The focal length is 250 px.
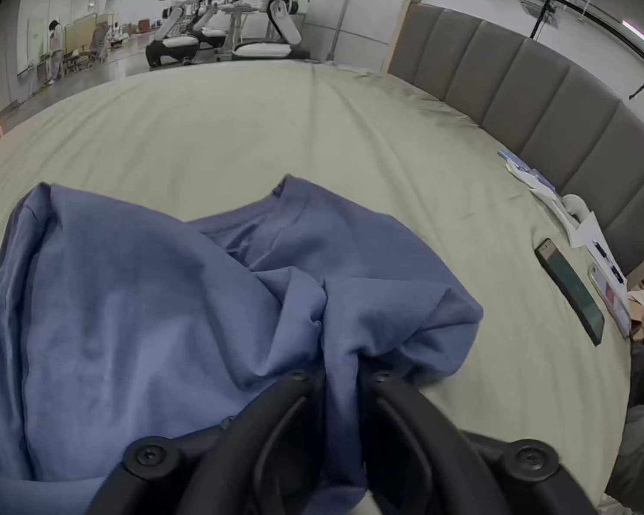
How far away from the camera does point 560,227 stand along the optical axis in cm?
30.9

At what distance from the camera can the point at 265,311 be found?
11.1cm

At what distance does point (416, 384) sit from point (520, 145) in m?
0.75

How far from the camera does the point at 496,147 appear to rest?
0.48m

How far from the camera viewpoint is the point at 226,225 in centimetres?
14.3

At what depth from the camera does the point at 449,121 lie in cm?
49.8

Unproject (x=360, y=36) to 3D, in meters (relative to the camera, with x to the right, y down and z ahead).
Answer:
(0.369, -2.473, 1.997)

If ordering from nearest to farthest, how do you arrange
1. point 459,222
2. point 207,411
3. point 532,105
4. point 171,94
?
1. point 207,411
2. point 459,222
3. point 171,94
4. point 532,105

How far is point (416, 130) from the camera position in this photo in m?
0.39

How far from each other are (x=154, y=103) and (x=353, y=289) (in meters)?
0.45

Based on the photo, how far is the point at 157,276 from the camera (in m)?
0.11

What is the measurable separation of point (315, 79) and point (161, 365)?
2.043ft

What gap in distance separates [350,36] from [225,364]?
3.33 meters

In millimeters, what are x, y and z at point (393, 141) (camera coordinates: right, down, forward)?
(101, -169, 323)

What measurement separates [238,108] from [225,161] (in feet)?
0.51

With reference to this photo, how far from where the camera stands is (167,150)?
0.22 m

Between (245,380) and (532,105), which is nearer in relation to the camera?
(245,380)

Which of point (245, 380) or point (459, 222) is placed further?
point (459, 222)

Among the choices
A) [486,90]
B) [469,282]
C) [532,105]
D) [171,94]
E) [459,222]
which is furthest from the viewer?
[486,90]

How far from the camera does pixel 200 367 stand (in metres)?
0.10

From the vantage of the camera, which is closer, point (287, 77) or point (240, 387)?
point (240, 387)

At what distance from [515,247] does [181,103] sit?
20.19 inches

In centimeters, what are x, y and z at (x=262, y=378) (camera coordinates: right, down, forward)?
(-2.6, 5.1, 9.6)
